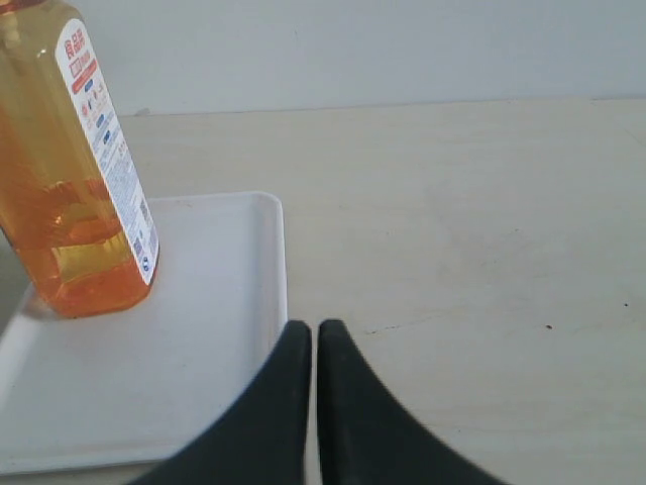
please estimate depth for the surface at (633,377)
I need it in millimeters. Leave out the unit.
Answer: 313
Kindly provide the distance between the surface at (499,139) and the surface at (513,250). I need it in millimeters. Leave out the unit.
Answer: 206
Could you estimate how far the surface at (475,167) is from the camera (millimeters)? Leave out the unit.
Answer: 528
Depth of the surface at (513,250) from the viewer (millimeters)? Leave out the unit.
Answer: 416
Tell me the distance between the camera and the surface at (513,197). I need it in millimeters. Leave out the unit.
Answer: 480
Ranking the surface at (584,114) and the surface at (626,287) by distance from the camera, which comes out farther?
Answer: surface at (584,114)
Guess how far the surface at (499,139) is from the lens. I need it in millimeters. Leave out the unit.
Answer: 578
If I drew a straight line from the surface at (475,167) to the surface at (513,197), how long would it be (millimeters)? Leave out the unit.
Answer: 63
